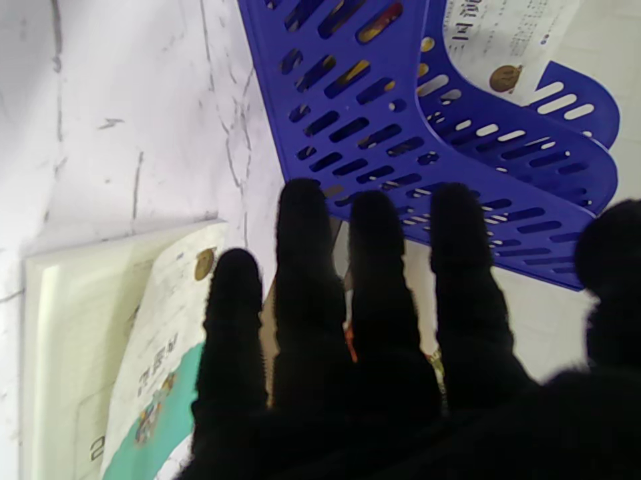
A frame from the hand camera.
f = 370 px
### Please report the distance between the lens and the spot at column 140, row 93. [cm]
I'd say 21.3 cm.

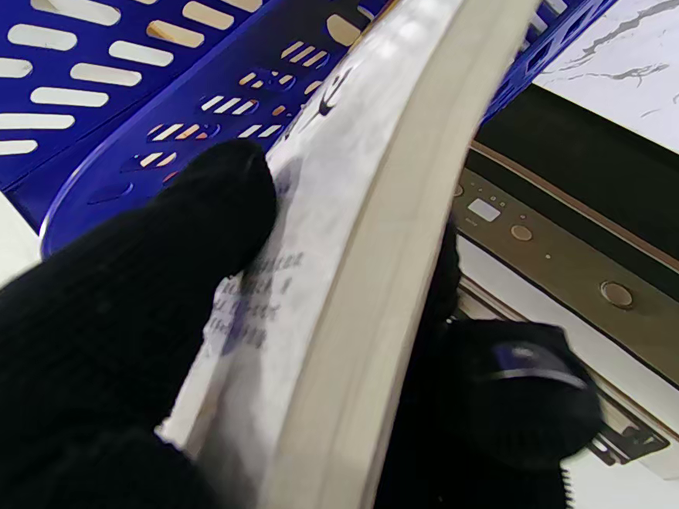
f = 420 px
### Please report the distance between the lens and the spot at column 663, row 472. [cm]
I'd say 30.8 cm.

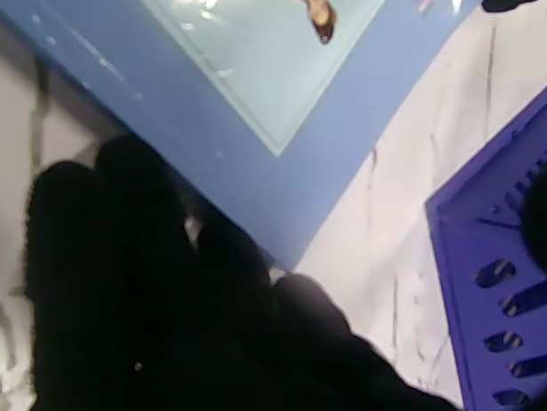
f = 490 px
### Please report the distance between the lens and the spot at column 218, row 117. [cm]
I'd say 13.9 cm.

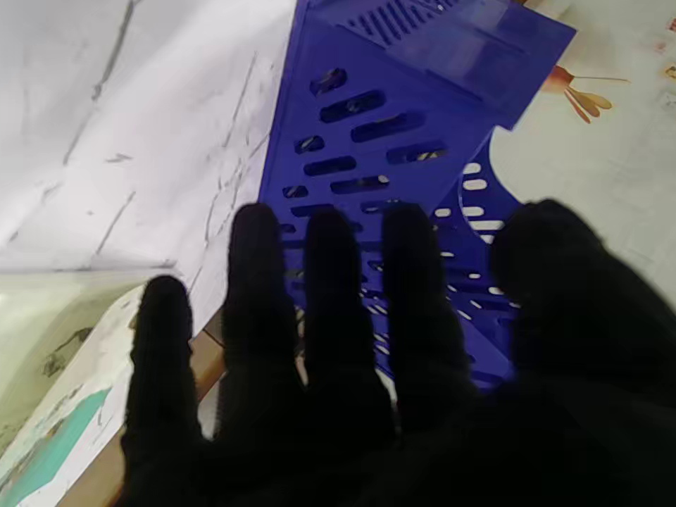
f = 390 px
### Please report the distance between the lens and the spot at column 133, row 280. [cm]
I'd say 24.9 cm.

